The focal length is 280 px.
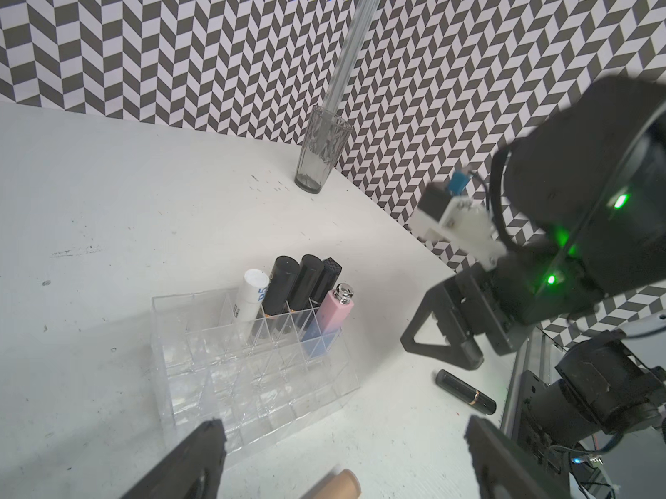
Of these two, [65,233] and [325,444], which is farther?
[65,233]

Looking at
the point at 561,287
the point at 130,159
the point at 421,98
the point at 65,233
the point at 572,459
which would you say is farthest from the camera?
the point at 421,98

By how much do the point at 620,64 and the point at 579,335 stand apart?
46.4 centimetres

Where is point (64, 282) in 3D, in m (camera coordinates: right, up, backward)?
(-0.235, -0.029, -0.244)

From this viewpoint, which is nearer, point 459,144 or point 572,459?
point 572,459

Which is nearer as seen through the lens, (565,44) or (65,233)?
(65,233)

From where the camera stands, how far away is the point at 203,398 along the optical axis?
0.219 metres

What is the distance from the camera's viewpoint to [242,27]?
0.555 metres

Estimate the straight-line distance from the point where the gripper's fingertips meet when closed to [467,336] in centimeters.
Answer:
16.5

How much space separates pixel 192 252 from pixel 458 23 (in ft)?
2.215

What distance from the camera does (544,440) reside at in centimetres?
32.4

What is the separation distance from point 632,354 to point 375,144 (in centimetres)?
63.4

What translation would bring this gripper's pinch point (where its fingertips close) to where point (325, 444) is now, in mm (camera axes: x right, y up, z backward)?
(-7, -104, -143)

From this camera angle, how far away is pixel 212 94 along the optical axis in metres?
0.586

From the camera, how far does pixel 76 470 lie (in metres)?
0.161

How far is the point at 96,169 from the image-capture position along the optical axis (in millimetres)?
374

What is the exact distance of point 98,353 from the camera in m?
0.214

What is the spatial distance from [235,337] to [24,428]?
137mm

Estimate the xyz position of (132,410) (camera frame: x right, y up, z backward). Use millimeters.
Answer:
(-145, -110, -195)

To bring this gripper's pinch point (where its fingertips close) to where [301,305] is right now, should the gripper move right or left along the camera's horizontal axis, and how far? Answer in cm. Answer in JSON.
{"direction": "left", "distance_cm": 2.9}

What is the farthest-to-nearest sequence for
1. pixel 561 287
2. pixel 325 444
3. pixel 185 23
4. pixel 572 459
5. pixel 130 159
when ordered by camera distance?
1. pixel 185 23
2. pixel 130 159
3. pixel 572 459
4. pixel 325 444
5. pixel 561 287

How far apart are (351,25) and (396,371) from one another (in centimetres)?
76.0

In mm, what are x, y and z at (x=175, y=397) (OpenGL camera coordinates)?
(-123, -109, -211)

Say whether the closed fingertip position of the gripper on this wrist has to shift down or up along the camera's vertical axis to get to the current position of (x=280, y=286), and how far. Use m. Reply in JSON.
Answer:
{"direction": "up", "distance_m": 0.026}

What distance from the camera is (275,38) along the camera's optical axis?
0.611m

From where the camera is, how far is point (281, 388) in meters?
0.255

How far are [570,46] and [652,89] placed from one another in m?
0.534
